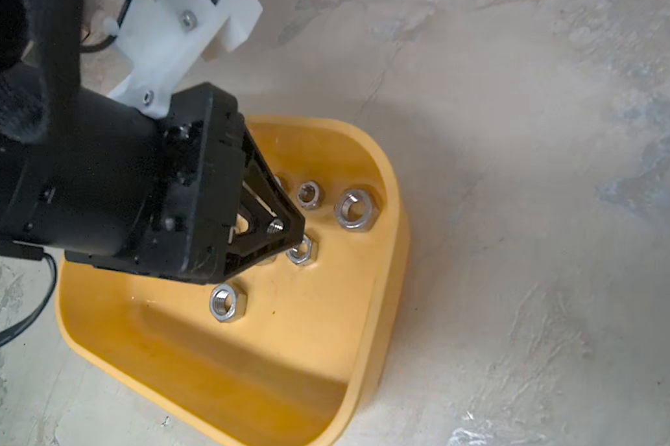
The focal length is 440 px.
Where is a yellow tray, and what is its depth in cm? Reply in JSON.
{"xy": [270, 378], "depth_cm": 29.0}
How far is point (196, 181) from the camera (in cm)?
15.2
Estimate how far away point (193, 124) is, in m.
0.16
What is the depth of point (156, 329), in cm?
35.3
